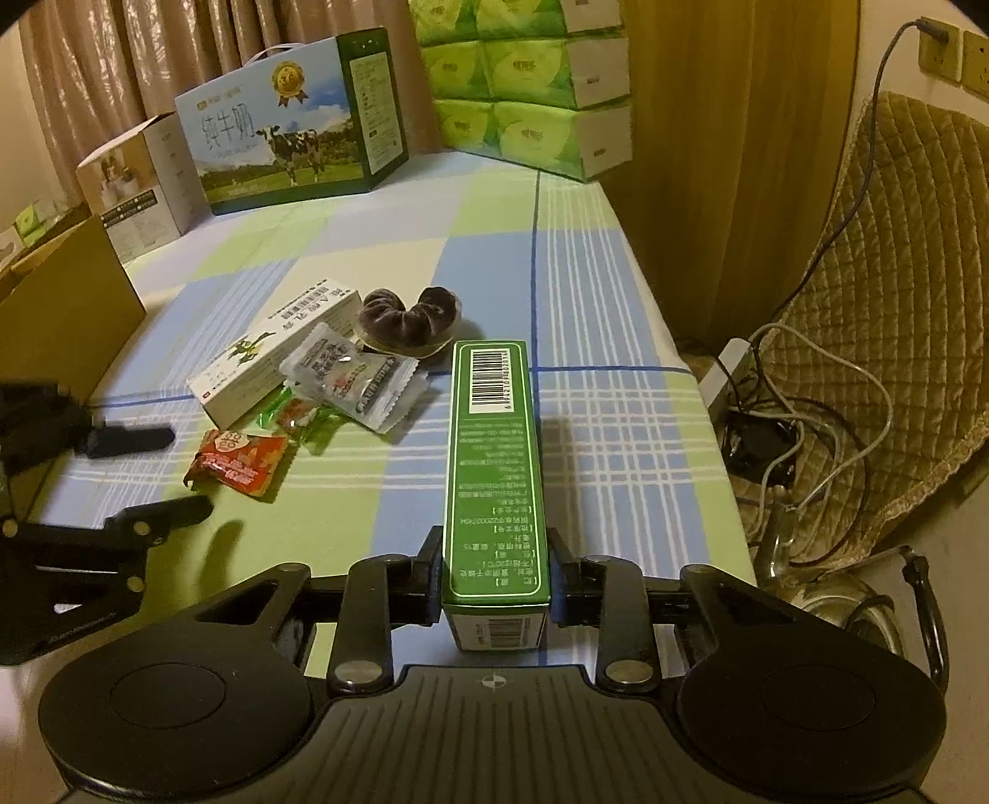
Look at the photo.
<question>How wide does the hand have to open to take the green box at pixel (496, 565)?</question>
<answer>Approximately 2.7 cm</answer>
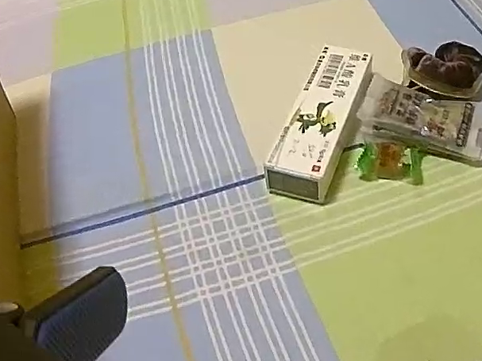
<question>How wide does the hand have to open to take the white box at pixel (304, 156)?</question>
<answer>Approximately 4.0 cm</answer>
